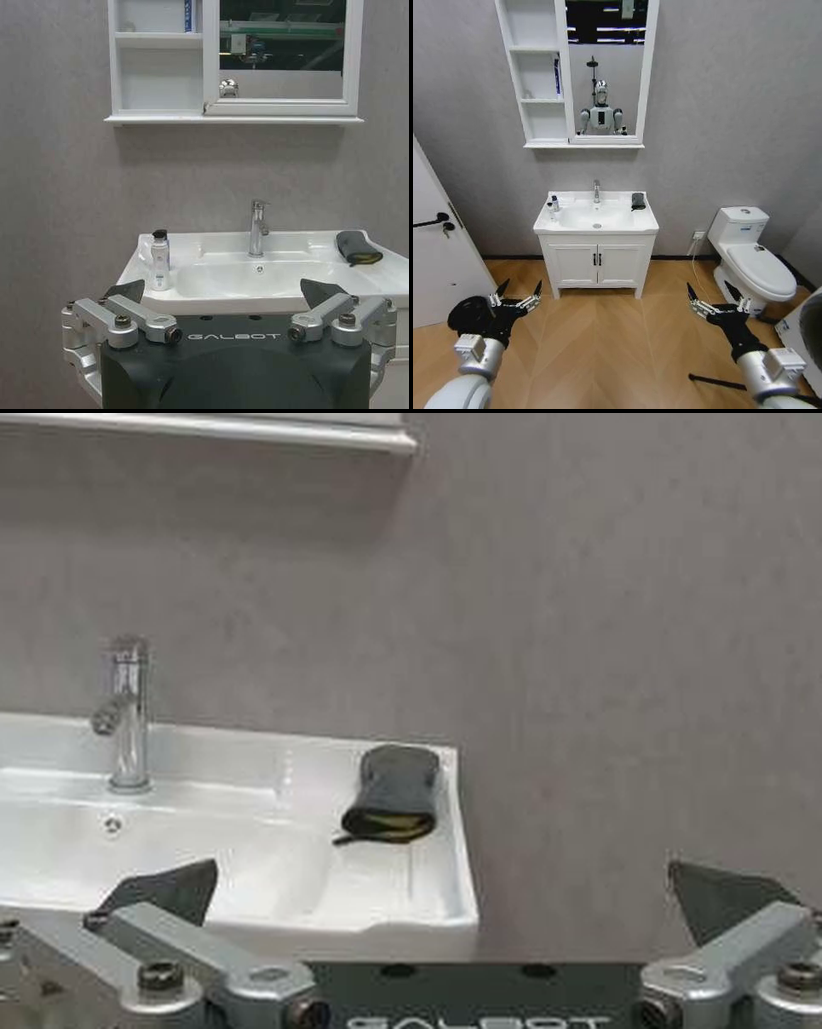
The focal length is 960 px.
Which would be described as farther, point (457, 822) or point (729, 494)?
point (729, 494)

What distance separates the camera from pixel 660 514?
1.100m

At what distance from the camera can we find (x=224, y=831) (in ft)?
3.499

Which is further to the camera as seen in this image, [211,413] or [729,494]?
[729,494]

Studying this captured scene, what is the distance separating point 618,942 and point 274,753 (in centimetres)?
49.4

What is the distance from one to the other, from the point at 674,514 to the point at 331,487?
0.402 metres

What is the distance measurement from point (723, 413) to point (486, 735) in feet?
1.523

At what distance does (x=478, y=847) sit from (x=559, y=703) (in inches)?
8.09

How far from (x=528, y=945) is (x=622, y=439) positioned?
63.4 centimetres

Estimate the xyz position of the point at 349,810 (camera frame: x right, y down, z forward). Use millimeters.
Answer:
(-65, 95, 1032)

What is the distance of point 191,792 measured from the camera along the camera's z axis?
114.4cm

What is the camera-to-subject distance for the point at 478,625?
3.729 feet

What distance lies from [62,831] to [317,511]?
46.8 centimetres

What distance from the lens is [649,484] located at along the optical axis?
1093 millimetres

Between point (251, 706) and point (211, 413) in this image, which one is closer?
point (211, 413)

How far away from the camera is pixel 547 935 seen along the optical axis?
1.224 m

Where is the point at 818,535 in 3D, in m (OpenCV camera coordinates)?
(0.474, -0.217, 1.100)

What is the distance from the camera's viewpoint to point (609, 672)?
114.5cm

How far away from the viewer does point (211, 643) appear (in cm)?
114.8

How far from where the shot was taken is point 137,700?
1088 millimetres

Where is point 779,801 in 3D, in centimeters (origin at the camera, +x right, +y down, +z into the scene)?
(44.9, 9.7, 117.5)
